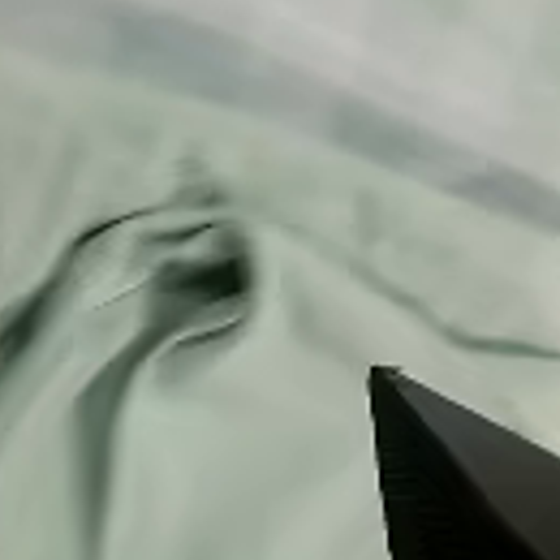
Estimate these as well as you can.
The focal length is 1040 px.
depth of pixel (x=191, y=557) 321 mm.
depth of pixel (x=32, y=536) 276 mm.
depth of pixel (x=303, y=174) 300 mm.
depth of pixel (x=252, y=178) 288 mm.
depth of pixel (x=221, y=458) 316 mm.
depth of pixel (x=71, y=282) 257 mm.
